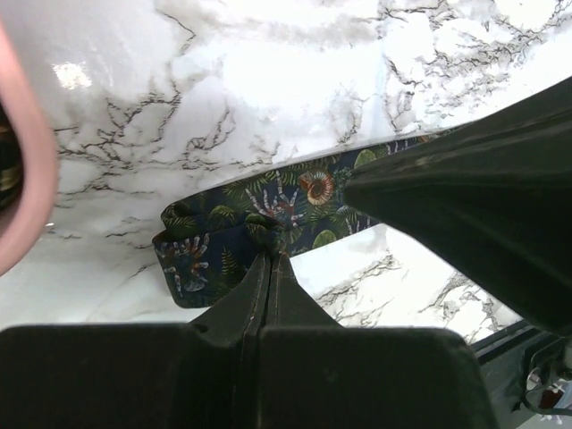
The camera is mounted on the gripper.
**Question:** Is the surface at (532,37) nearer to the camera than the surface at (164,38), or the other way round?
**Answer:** surface at (164,38)

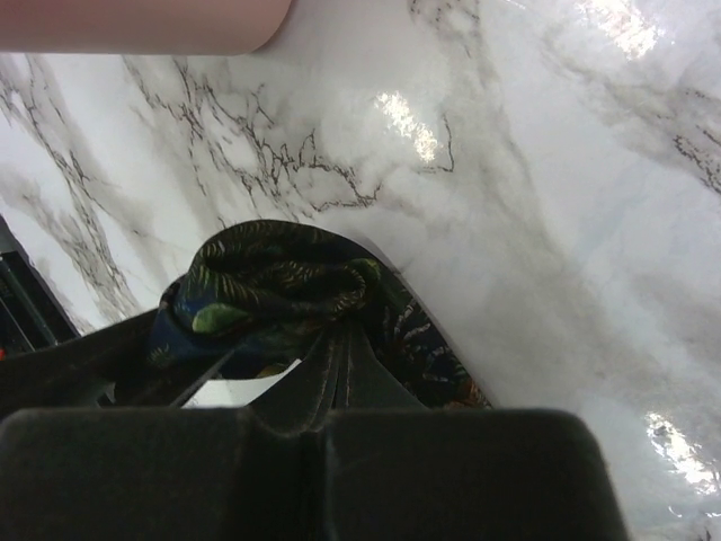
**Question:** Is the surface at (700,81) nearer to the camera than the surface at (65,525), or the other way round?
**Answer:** surface at (65,525)

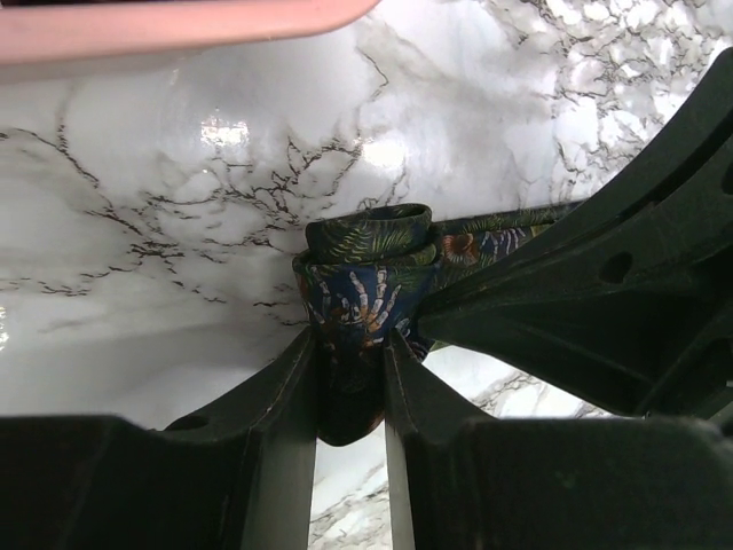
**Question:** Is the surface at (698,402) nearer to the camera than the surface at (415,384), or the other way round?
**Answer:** surface at (415,384)

